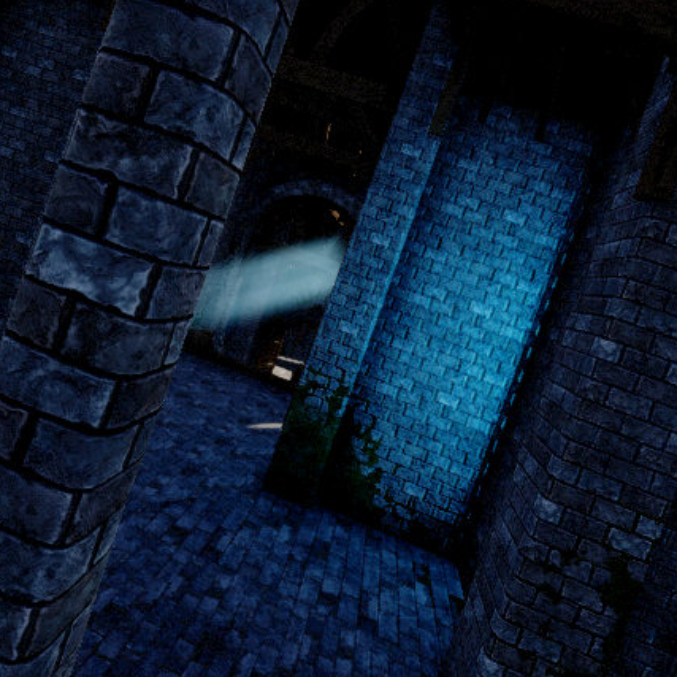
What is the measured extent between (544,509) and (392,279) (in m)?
4.30

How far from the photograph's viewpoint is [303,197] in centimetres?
1712

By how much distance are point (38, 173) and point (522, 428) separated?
9.13 metres

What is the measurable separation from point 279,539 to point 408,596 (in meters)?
1.85

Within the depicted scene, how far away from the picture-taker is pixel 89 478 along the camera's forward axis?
1.77m

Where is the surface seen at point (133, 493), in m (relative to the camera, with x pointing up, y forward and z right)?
(-2.03, 7.06, -2.75)

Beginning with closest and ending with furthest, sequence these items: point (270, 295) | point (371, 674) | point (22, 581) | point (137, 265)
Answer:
point (137, 265)
point (22, 581)
point (371, 674)
point (270, 295)

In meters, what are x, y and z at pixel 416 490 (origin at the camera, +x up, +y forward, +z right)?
(-2.37, 8.58, 1.23)

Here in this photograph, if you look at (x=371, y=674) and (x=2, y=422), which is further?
(x=371, y=674)

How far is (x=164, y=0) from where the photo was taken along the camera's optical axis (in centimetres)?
153

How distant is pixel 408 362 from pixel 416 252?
1778mm

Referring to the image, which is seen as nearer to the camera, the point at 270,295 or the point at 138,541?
the point at 138,541

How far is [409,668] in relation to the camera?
596 centimetres

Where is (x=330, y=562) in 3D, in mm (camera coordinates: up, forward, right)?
(-2958, 7321, -122)

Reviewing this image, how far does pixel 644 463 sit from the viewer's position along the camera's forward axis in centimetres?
476

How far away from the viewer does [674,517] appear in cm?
528

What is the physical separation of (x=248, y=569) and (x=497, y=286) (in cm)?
535

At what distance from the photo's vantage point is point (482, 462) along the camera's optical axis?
27.6ft

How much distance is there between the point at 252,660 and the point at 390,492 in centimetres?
382

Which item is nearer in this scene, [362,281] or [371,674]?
[371,674]

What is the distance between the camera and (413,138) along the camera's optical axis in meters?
7.71

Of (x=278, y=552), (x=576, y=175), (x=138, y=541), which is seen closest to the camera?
(x=138, y=541)

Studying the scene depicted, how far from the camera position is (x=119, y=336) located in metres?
1.67
